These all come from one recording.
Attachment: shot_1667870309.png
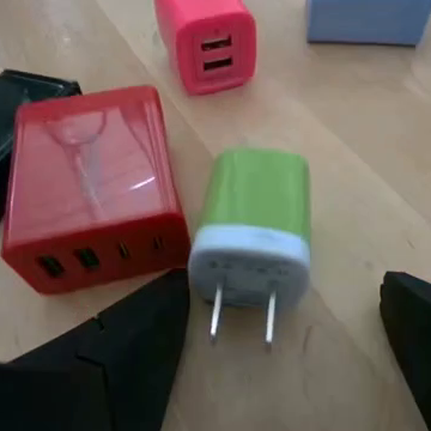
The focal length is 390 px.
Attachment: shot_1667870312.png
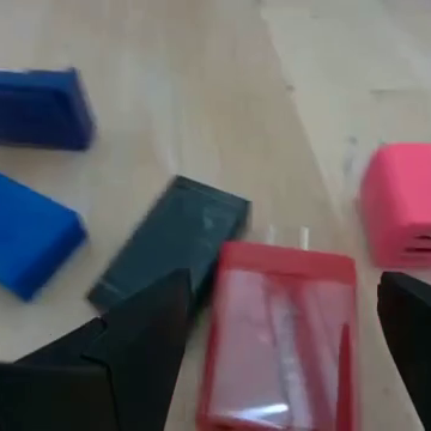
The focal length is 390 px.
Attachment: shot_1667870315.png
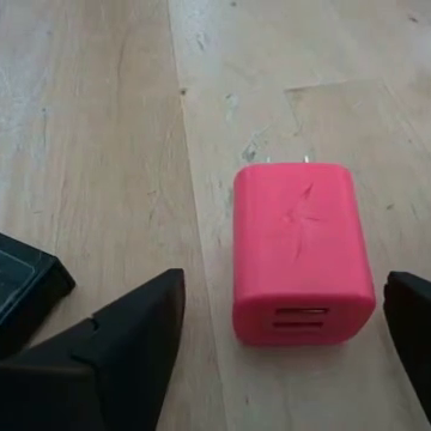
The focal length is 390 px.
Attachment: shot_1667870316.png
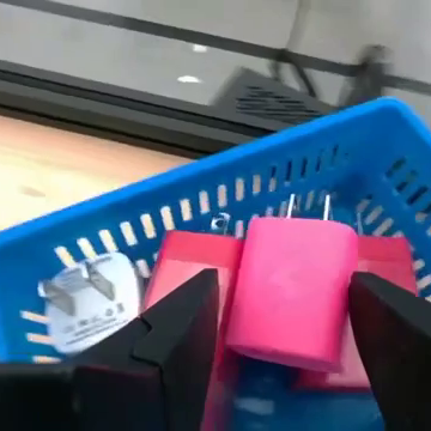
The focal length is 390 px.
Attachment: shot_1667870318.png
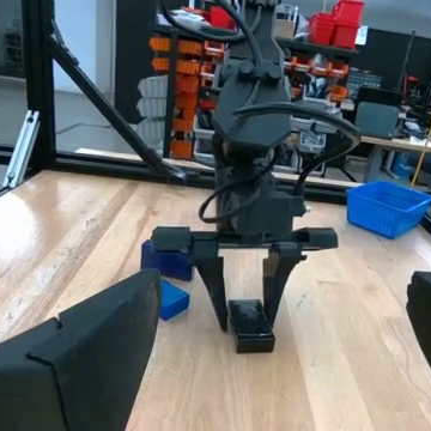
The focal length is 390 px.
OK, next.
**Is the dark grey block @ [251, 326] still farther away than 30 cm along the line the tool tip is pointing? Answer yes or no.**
No.

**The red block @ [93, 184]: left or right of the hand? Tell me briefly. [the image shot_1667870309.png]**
Hmm, left.

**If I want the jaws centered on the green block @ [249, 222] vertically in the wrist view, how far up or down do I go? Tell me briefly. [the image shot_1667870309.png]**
2.4 cm up relative to the gripper axis.

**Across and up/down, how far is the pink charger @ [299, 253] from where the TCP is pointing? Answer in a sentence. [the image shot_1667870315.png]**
Go 0.2 cm right and 1.9 cm up.

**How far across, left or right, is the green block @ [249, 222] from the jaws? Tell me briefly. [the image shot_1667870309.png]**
0.9 cm left, approximately.

